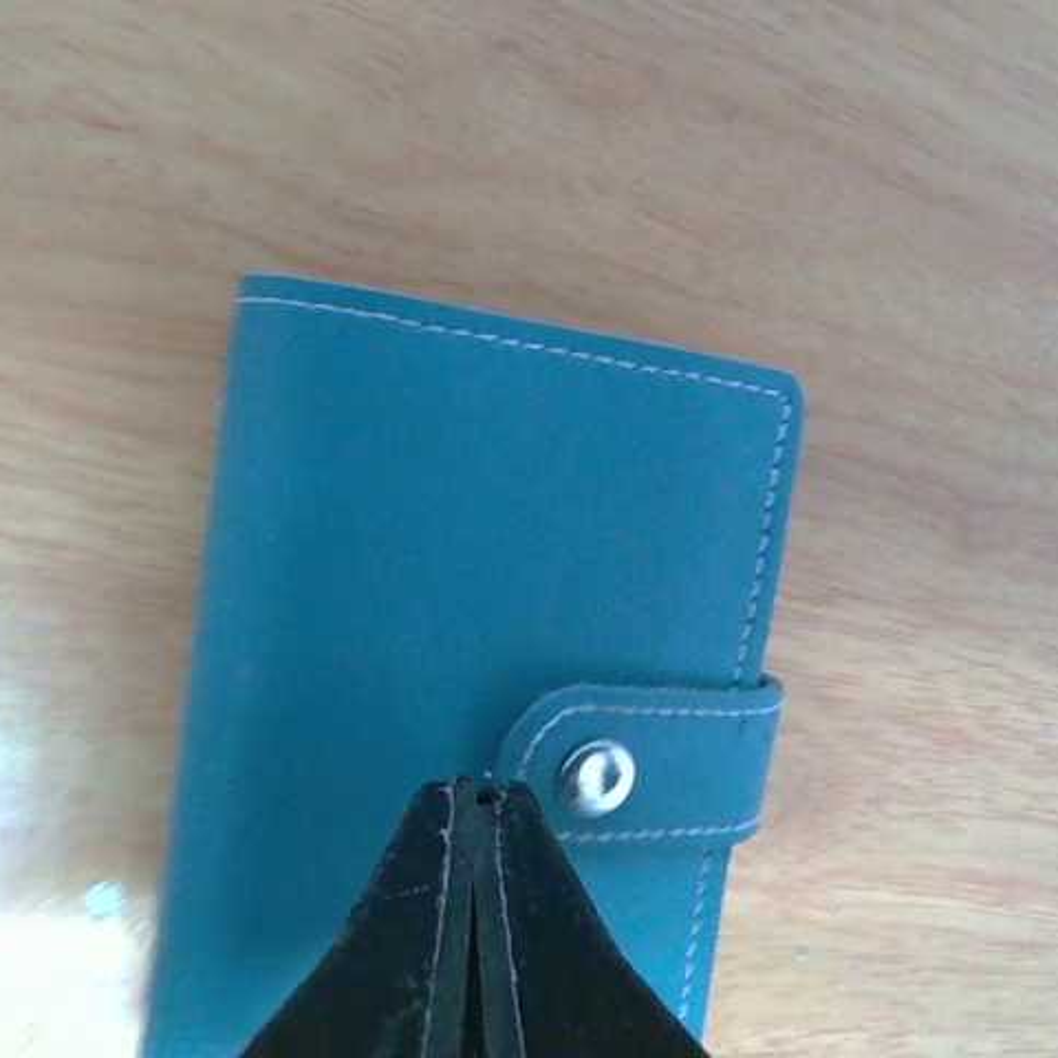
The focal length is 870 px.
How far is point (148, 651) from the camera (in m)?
0.11
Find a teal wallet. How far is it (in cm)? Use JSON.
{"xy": [497, 549], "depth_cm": 10.6}
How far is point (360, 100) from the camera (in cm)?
11.1
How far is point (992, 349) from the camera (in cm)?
14.3
